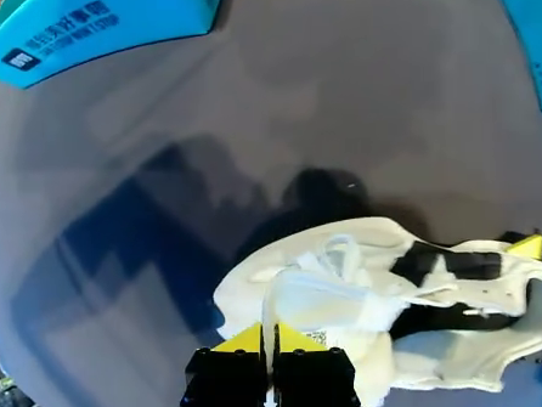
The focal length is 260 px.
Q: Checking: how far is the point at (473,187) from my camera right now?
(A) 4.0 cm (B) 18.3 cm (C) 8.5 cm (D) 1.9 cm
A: (B) 18.3 cm
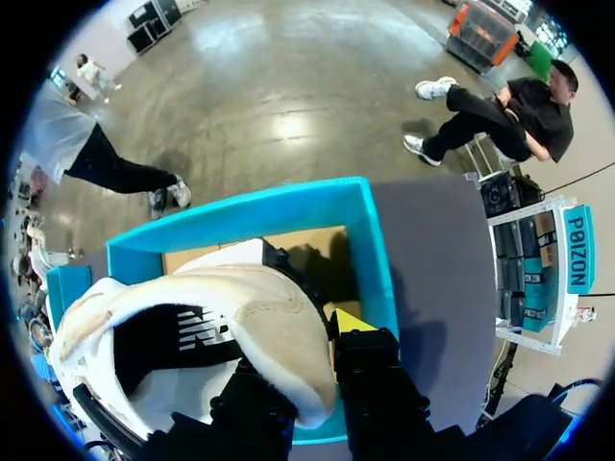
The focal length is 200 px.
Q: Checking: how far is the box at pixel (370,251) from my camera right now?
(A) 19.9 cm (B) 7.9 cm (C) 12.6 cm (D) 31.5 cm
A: (A) 19.9 cm
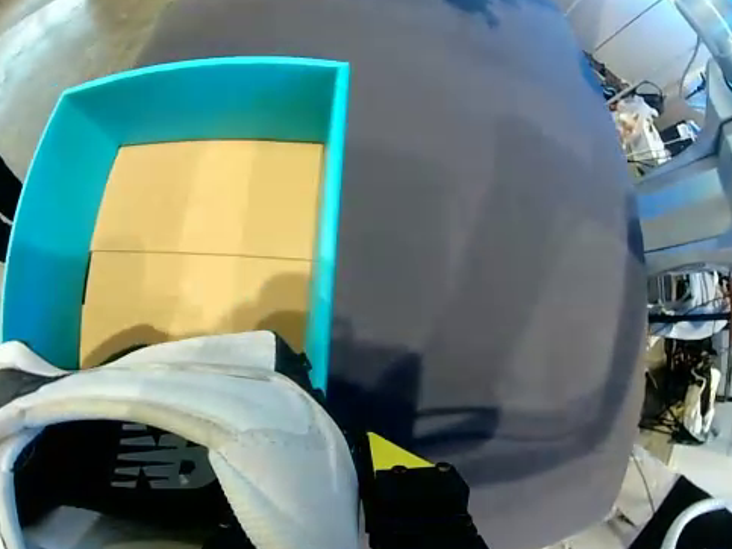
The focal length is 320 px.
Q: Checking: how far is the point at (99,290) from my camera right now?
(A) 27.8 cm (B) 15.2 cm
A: (A) 27.8 cm
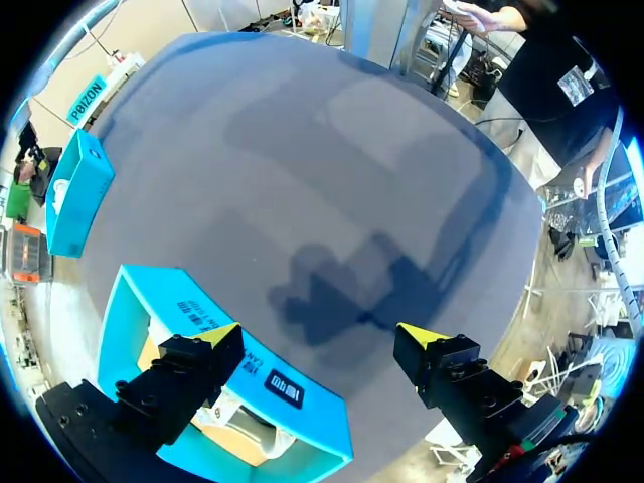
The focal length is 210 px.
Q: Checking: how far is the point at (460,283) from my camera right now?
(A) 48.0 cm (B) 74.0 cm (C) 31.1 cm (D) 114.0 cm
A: (C) 31.1 cm
